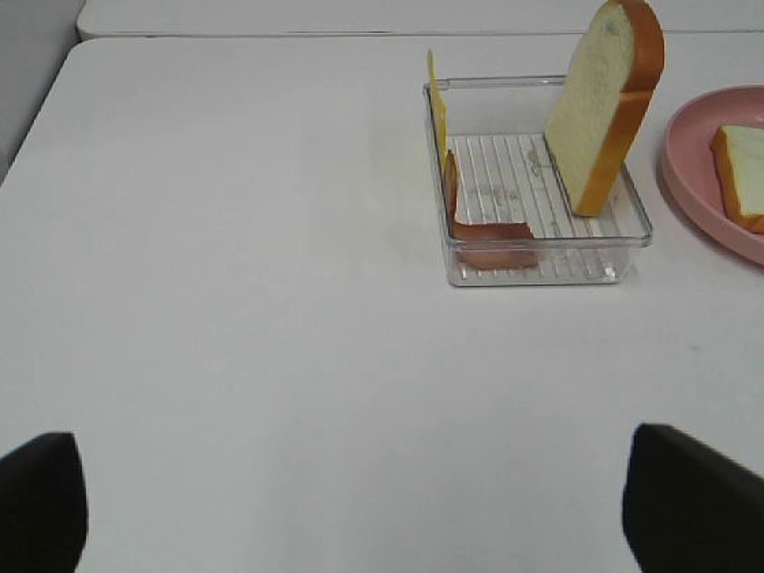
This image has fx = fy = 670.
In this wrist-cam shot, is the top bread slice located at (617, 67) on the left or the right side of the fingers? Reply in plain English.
Right, I think.
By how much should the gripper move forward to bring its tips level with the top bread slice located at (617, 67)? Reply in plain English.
About 371 mm.
